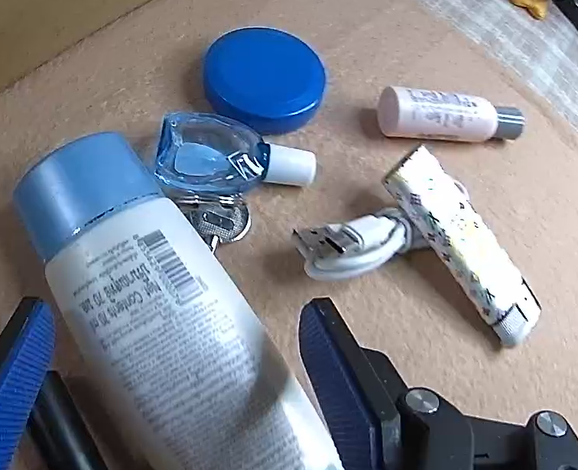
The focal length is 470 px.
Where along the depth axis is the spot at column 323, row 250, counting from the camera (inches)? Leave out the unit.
6
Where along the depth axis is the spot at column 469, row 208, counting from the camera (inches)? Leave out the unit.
6
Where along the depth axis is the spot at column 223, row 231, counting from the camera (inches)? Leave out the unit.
6
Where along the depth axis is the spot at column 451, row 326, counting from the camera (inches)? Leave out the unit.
6
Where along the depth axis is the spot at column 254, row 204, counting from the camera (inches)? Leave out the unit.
7
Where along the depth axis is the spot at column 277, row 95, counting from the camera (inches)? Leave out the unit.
7
